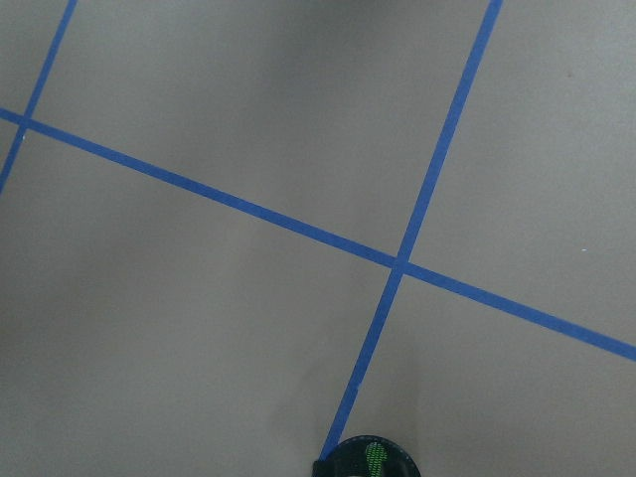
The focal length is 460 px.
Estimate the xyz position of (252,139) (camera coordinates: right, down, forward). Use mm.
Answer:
(-58, -87, 410)

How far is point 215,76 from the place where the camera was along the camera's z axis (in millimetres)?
424

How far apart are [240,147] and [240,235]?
7.9cm

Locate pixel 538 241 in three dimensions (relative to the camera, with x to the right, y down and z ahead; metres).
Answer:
(0.170, 0.004, 0.353)

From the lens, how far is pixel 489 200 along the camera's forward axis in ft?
1.195

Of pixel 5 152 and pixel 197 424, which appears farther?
pixel 5 152

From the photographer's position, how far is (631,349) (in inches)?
13.13

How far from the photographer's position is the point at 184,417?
399mm

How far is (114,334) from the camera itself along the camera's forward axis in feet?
1.378

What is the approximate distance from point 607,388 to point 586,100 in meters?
0.218

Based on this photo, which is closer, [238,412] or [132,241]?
[238,412]

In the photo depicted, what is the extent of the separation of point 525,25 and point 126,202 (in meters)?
0.380

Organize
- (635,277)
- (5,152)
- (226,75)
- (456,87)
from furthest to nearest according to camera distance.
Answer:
(5,152) → (226,75) → (456,87) → (635,277)

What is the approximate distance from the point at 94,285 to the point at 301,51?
28.8 cm

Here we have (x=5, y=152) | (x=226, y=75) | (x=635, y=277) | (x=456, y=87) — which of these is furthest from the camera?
(x=5, y=152)

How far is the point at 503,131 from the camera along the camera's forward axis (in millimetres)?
367

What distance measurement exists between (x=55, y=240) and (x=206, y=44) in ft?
0.780

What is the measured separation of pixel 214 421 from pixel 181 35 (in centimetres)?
35.5

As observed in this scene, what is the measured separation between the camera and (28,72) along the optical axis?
0.467 m

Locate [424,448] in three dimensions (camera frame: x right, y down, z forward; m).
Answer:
(0.083, 0.164, 0.355)

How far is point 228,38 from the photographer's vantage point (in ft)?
1.393

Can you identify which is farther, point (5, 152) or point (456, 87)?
point (5, 152)

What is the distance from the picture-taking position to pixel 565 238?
0.350 m
